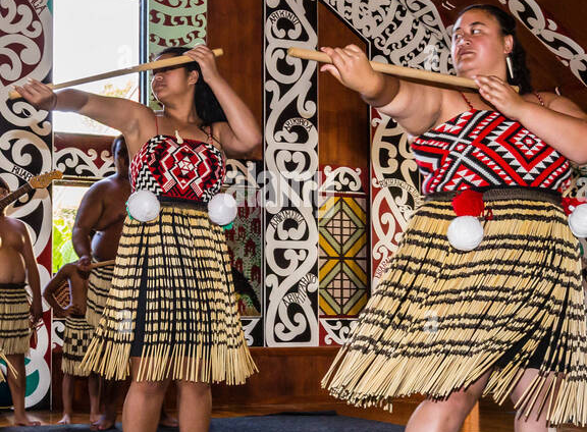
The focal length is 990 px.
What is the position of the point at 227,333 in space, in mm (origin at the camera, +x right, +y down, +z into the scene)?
(-183, 328, 2745)

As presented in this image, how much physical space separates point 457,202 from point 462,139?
0.15m

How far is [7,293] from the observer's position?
17.3 ft

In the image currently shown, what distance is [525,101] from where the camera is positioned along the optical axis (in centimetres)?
212

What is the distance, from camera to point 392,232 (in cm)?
766

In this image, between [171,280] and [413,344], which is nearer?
[413,344]

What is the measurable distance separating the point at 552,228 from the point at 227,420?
375 centimetres

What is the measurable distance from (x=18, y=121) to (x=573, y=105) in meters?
4.92

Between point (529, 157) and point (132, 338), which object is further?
point (132, 338)

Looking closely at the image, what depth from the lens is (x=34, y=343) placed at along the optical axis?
6528mm

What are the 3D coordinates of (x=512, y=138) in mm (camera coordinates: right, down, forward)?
(481, -171, 2193)

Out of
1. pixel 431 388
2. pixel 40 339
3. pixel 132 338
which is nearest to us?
pixel 431 388

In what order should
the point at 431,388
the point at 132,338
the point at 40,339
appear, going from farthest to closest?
the point at 40,339 > the point at 132,338 > the point at 431,388

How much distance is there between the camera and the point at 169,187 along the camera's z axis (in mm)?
2701

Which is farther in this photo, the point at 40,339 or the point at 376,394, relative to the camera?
the point at 40,339

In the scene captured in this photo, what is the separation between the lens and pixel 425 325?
84.9 inches

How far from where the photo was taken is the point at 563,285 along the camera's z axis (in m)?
2.20

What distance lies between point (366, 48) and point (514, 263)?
18.5 feet

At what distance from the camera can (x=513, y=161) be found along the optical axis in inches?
85.9

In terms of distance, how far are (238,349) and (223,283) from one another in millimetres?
192

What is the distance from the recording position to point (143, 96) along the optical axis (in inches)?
268

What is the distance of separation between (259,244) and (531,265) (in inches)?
202

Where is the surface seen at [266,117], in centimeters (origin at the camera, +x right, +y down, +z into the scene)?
(-20, -73, 737)
